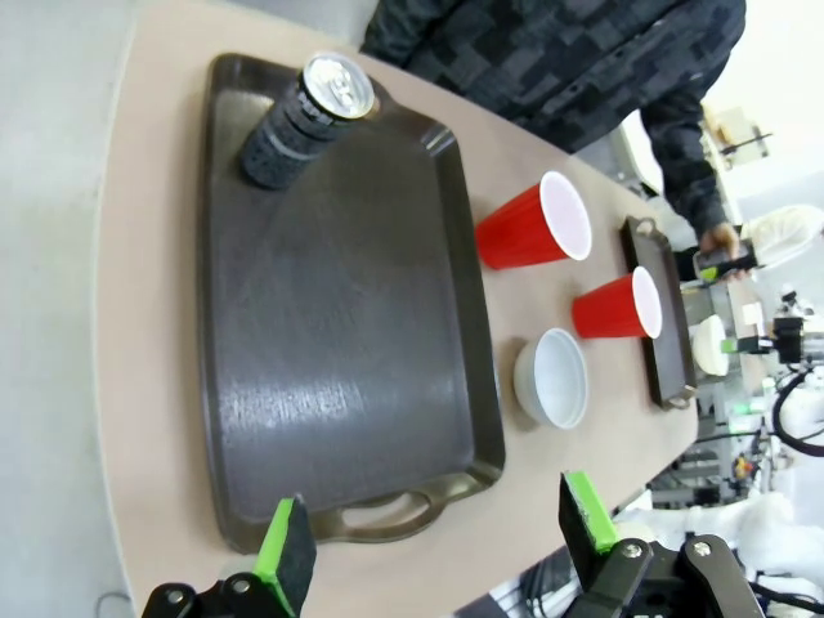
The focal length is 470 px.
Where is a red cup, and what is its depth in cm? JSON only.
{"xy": [542, 225], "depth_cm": 43.8}
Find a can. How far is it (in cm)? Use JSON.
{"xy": [330, 95], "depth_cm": 27.5}
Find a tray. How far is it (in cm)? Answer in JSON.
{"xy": [348, 370], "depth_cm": 38.5}
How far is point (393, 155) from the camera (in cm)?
46.7
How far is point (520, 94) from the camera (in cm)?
60.3
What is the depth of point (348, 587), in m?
0.342
